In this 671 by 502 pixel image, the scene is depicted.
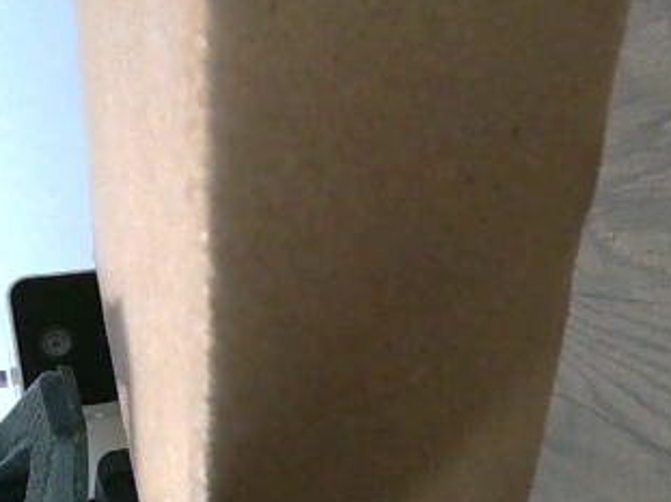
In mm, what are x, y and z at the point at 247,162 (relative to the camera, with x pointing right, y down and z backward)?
(-6, -6, -62)

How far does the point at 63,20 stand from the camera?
0.65 meters

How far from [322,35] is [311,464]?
0.115 feet

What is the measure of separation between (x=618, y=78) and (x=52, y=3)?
452 millimetres

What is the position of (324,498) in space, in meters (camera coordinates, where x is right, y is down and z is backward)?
(-0.001, 0.022, -0.072)

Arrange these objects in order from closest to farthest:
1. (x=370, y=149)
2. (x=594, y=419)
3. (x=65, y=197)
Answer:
1. (x=370, y=149)
2. (x=594, y=419)
3. (x=65, y=197)

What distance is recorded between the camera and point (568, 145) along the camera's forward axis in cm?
6.7

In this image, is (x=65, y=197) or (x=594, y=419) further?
(x=65, y=197)

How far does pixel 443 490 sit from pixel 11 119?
0.64m

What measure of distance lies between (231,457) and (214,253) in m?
0.02

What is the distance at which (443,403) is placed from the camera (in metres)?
0.07

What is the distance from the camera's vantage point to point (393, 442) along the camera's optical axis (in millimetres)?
72

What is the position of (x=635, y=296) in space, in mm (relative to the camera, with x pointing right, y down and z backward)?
(134, 21, -375)

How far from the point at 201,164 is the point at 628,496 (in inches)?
15.11

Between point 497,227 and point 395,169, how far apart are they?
0.033 feet

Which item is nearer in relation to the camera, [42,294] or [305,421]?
[305,421]

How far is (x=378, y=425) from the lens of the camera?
0.07 meters

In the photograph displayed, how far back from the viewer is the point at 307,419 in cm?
6.9

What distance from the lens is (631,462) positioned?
389 millimetres

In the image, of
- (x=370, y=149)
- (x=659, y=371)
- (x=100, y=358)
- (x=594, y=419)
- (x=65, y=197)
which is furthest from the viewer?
(x=65, y=197)

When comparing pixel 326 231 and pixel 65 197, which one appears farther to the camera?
pixel 65 197

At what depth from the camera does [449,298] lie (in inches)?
2.72

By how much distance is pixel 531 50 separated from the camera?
6.4cm
